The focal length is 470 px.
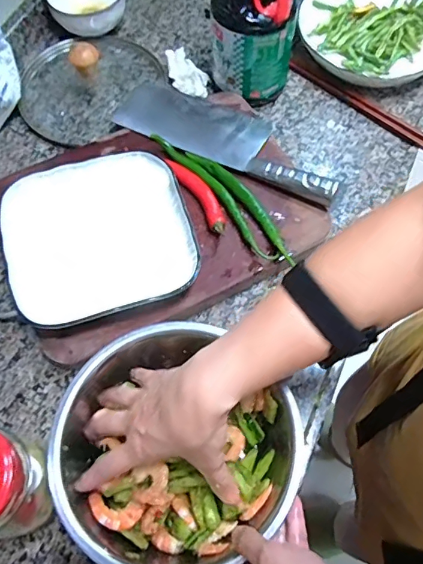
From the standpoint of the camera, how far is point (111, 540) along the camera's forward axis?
1.304 ft

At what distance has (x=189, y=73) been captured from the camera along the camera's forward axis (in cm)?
68.9

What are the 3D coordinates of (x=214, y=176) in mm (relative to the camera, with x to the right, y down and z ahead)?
(5, -128, 587)

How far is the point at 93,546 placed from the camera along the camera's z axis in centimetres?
37.9

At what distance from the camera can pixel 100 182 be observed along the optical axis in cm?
56.3

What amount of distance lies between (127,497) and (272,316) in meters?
0.241

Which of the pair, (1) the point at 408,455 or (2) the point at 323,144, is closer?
(1) the point at 408,455

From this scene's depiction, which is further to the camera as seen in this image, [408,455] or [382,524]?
[382,524]

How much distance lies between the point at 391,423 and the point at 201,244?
0.996ft

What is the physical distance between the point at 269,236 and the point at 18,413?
13.24 inches

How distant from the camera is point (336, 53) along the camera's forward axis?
0.715m

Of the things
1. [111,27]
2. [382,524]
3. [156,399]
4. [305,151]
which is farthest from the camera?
[111,27]

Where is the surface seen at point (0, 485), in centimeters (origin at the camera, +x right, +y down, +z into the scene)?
(-15.5, 15.1, 34.7)

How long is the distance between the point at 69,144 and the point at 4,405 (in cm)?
35.8

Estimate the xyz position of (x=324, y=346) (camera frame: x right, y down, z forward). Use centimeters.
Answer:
(7.9, 4.5, 32.1)

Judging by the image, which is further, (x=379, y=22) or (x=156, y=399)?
(x=379, y=22)

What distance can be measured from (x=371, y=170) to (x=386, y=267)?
0.360m

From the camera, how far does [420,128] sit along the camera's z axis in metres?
0.662

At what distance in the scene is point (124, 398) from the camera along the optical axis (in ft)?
1.363

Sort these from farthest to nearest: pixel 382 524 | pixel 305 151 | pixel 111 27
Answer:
1. pixel 111 27
2. pixel 305 151
3. pixel 382 524

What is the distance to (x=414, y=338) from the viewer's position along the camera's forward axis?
562 mm

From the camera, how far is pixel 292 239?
553 millimetres

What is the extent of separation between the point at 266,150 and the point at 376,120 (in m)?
0.184
